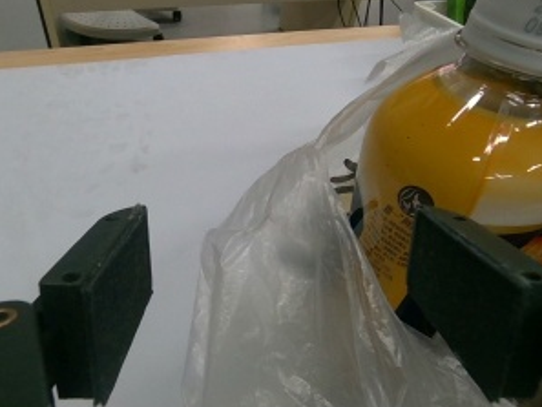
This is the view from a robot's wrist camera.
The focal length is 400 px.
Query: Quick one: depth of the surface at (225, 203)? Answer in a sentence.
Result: The camera sees the surface at (225, 203) at a depth of 267 millimeters.
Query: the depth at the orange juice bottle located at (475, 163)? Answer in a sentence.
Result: The distance between the lens and the orange juice bottle located at (475, 163) is 107 millimeters.
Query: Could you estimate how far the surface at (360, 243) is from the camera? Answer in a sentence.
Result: The distance between the camera and the surface at (360, 243) comes out to 151 millimeters.
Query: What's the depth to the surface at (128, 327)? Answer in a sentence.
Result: Along the camera's viewing axis, the surface at (128, 327) is 84 millimeters out.
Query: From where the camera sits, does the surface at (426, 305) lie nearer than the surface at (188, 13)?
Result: Yep
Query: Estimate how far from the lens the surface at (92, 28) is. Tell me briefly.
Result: The depth of the surface at (92, 28) is 1619 millimeters.
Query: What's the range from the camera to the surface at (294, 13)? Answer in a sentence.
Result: Looking through the camera, the surface at (294, 13) is about 1935 millimeters away.
